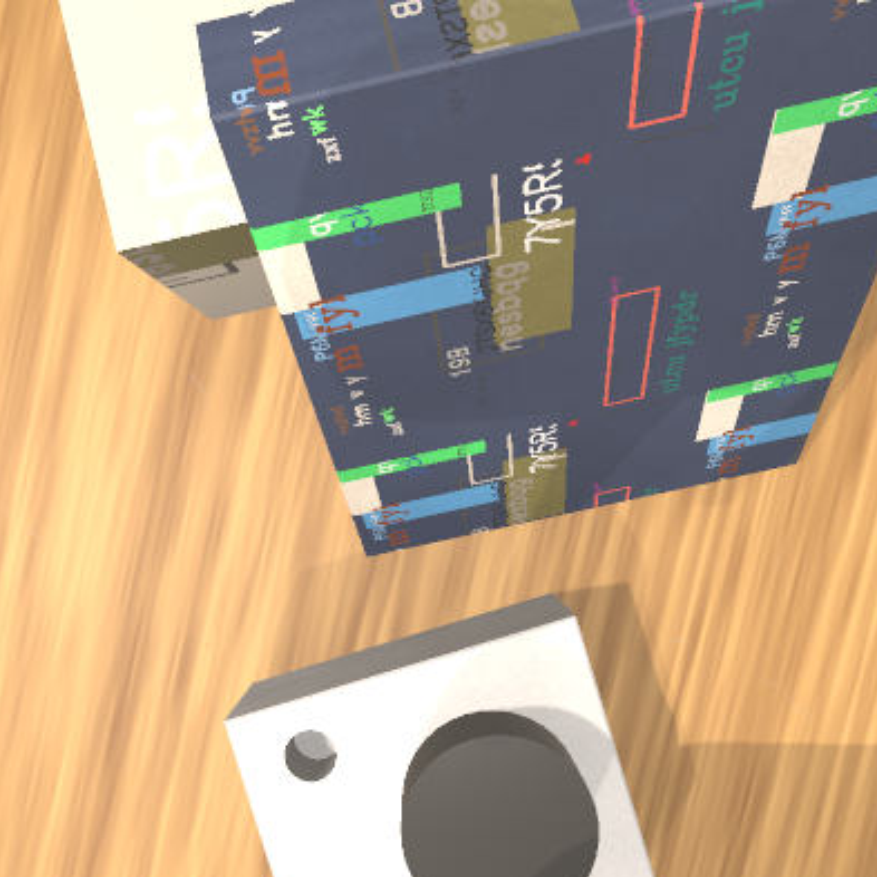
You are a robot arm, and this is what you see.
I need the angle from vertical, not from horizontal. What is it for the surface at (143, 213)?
around 90 deg
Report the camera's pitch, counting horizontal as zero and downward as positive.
around 88 deg
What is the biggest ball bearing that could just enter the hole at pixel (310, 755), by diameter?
around 0.9 cm
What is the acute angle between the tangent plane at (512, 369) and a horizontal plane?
around 62 deg
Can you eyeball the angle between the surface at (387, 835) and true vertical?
around 90 deg
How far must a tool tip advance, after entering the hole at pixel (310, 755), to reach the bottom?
around 1.6 cm
